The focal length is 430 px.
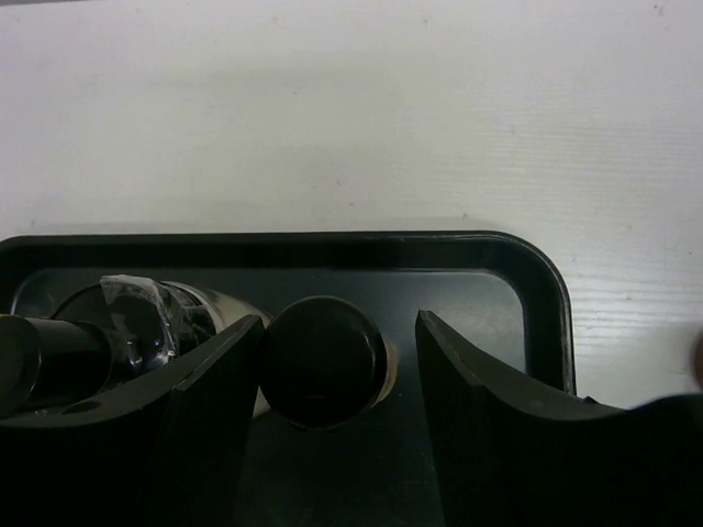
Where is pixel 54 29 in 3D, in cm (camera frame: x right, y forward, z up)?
(-22.3, 31.8, 17.7)

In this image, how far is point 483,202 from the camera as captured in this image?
24.2 centimetres

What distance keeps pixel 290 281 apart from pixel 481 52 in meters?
0.181

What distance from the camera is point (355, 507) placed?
219mm

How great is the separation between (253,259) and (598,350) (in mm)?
189

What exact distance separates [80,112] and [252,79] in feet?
0.412

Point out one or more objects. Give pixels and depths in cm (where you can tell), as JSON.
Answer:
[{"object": "small black-capped jar", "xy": [324, 379], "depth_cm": 12.8}, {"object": "glass jar", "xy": [143, 318]}, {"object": "tray", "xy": [527, 275], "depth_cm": 21.7}]

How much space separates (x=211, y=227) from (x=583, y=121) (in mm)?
227

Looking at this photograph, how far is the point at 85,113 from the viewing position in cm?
29.7

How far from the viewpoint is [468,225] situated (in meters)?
0.241

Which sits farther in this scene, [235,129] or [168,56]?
[168,56]

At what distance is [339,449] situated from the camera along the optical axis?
226 mm

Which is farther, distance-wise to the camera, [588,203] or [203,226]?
[203,226]

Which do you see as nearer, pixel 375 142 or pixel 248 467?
pixel 248 467

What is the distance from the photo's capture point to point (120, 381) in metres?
0.128

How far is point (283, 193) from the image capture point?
262mm

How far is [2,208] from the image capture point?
291 mm

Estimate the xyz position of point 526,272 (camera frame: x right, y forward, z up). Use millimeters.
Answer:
(87, 217, -3)
